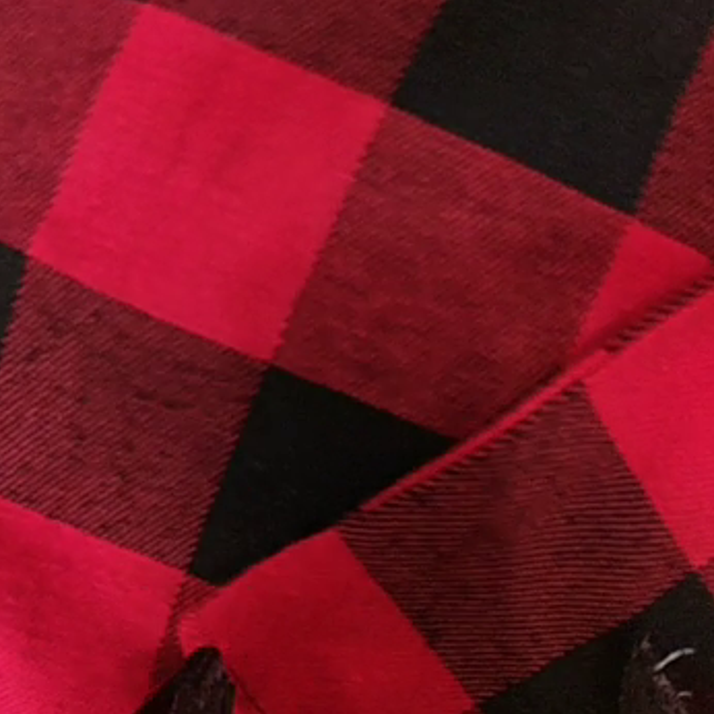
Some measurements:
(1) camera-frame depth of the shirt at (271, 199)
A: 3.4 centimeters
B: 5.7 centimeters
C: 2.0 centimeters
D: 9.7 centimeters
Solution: D
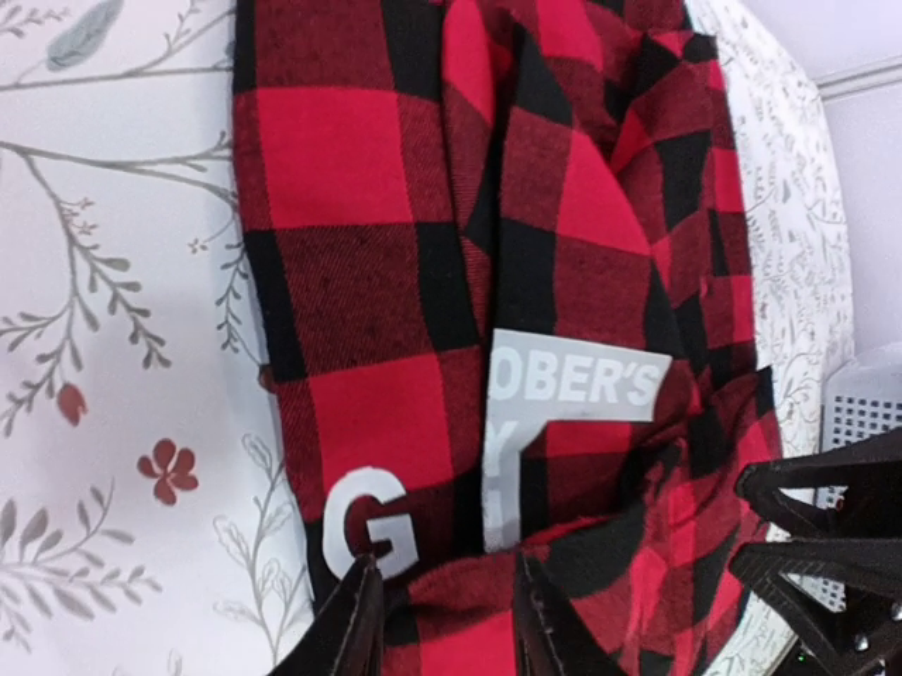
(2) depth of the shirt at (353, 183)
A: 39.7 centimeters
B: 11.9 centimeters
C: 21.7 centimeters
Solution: B
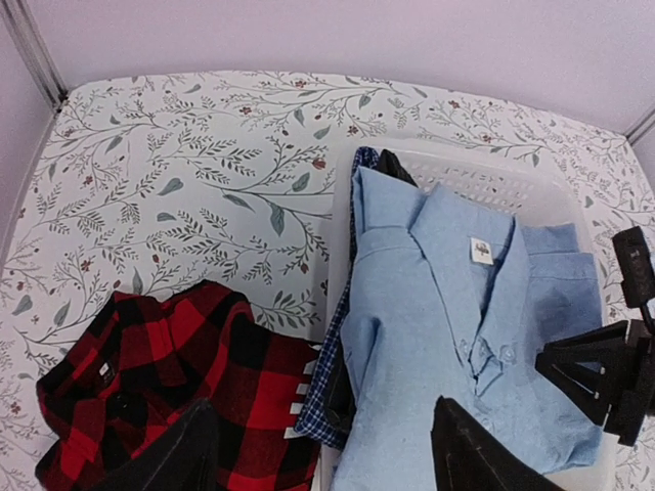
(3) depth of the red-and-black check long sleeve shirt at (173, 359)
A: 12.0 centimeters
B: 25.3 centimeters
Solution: B
